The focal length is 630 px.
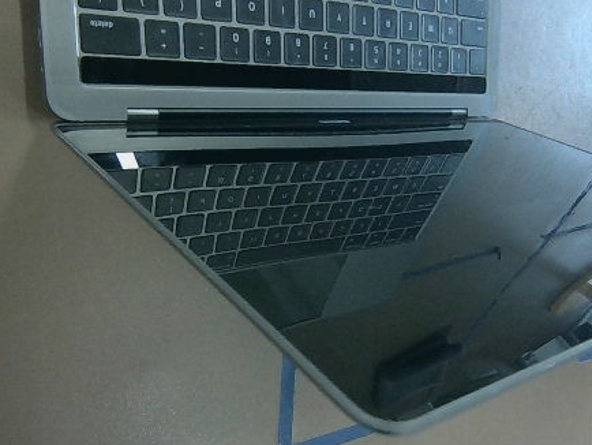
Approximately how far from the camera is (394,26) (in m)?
0.374

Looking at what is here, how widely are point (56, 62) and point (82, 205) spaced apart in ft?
0.205

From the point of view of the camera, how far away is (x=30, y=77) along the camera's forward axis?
10.50 inches

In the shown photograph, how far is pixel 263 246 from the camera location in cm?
19.2

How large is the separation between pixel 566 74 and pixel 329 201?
0.357 m

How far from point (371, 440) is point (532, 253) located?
240 millimetres

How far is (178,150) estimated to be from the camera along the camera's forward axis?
0.267 metres

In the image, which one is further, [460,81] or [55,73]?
[460,81]

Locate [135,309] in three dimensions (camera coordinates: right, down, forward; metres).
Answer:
(-0.077, 0.042, 0.308)

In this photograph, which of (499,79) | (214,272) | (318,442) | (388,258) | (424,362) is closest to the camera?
(424,362)

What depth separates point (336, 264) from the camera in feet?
0.625

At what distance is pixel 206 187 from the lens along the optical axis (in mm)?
230

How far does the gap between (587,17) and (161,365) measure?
0.438 m

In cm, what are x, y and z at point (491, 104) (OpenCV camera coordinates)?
(13.7, -8.3, 43.8)

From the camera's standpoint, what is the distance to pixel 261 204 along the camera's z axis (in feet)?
0.735

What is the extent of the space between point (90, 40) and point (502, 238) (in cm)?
18.7

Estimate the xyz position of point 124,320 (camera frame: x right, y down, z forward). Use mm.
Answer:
(-81, 46, 306)

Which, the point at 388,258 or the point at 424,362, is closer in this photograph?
the point at 424,362

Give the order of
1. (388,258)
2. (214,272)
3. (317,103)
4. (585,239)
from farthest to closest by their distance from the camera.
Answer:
(317,103) → (585,239) → (388,258) → (214,272)

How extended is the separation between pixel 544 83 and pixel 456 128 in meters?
0.140

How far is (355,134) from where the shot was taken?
35.1cm

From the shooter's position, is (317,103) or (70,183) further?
(317,103)

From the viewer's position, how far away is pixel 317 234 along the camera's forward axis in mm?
209
